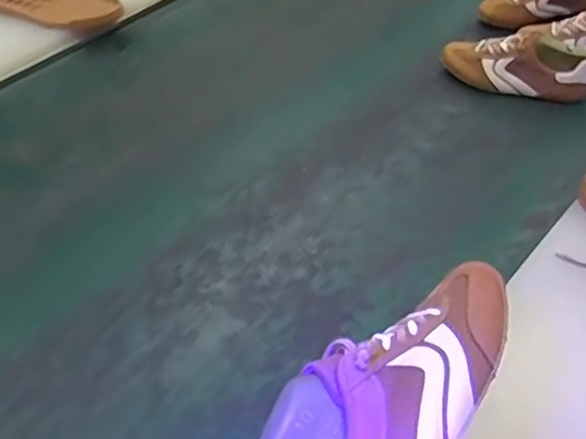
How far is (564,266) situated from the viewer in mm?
708

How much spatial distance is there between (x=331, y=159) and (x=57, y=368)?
429 mm

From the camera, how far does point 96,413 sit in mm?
725

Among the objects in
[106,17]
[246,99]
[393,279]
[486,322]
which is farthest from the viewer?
[106,17]

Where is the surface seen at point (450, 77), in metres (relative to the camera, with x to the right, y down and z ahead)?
(0.270, -0.241, 1.033)

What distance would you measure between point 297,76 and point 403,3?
1.205 ft

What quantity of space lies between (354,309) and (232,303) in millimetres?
148

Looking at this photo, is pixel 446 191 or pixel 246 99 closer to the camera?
pixel 446 191

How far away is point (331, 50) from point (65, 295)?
56.3cm

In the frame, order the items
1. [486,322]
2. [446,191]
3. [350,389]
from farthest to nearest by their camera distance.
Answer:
[446,191], [486,322], [350,389]

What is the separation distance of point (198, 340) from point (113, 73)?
0.55 m

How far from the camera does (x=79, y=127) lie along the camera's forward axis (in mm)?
1030

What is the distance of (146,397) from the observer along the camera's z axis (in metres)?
0.73

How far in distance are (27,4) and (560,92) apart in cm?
94.1

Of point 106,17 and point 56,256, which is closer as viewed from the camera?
point 56,256

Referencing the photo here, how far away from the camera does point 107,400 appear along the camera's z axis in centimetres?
73.2

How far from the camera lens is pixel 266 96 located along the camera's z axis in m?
0.99

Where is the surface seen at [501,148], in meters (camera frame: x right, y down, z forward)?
(0.320, -0.108, 0.924)

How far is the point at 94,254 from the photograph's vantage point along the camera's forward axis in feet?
2.92

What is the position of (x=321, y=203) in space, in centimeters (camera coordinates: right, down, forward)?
(4.4, -2.4, 88.1)

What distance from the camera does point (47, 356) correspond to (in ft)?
2.60

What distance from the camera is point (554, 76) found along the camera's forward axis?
94.6 centimetres

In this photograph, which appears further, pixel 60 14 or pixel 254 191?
pixel 60 14
